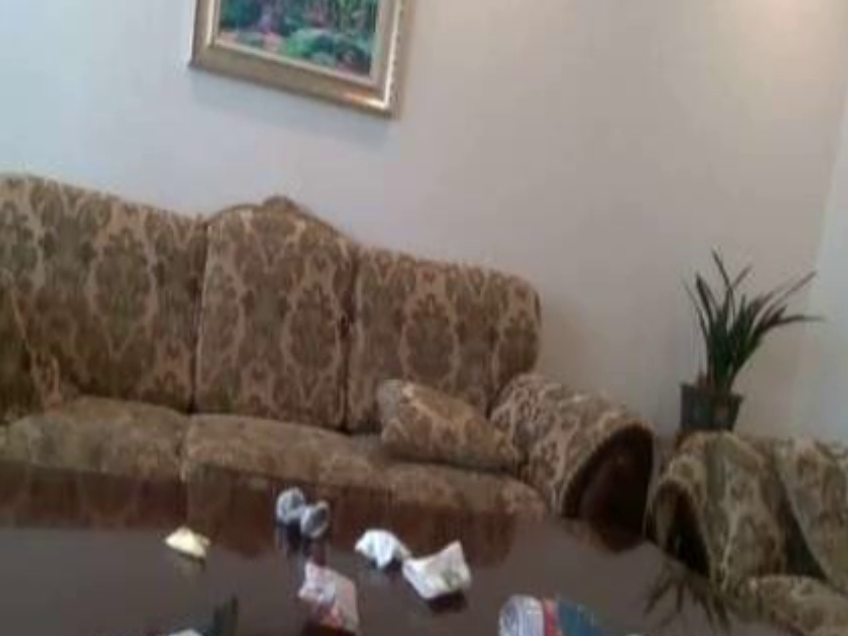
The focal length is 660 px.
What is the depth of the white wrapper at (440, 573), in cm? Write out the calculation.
Real size ≈ 8.8 cm
Opposite edges: (412, 585), (464, 564)
Apparent size = √((464 - 412)² + (585 - 564)²) = 56 px
Distance = focal length · real size / apparent size = 660 · 8.8 / 56 = 103.7 cm
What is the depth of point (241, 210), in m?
2.401
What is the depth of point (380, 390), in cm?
237.1
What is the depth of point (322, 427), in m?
2.373
